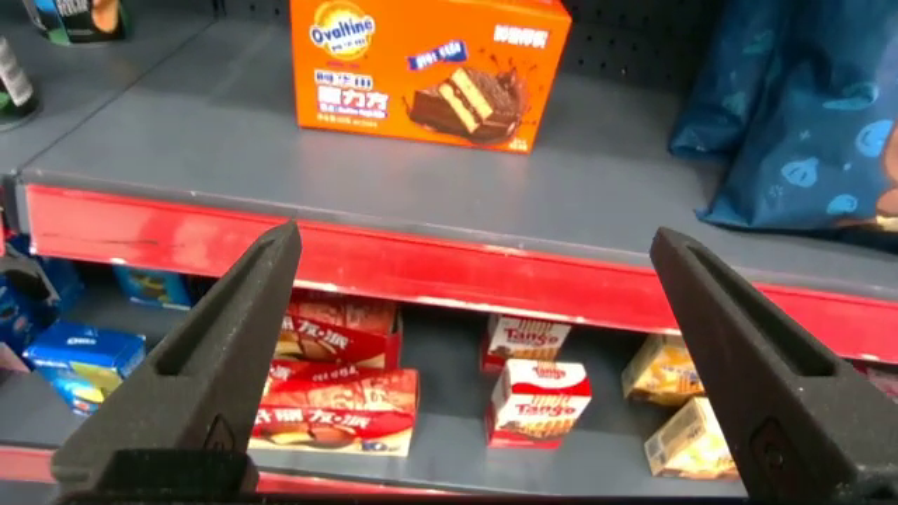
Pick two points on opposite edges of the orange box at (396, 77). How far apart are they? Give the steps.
Actual size ≈ 17.7 cm
Edges: (293, 77), (554, 77)
Size in the image = 554 - 293 = 261 px
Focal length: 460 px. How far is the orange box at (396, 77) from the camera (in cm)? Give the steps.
Distance from the camera = focal length × actual size / size in the image = 460 × 17.7 / 261 = 31.2 cm
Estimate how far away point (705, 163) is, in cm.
37.4
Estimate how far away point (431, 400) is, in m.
0.626
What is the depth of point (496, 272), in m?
0.278
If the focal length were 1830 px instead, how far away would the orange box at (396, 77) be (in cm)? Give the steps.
Distance from the camera = focal length × actual size / size in the image = 1830 × 17.7 / 261 = 124.1 cm
